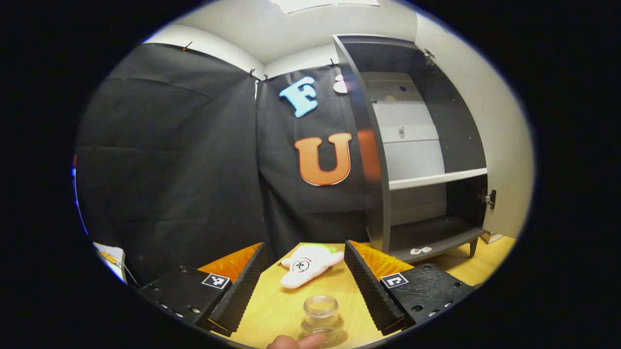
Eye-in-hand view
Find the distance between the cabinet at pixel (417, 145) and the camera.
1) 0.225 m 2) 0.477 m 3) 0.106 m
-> 2) 0.477 m
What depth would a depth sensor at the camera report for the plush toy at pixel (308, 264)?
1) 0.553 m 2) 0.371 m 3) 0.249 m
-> 2) 0.371 m
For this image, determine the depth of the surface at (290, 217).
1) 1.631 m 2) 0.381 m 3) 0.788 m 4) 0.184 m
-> 3) 0.788 m
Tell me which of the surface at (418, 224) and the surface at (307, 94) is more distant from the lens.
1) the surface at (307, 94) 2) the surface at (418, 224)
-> 1) the surface at (307, 94)
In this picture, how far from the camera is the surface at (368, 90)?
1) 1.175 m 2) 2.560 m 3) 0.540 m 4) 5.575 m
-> 3) 0.540 m
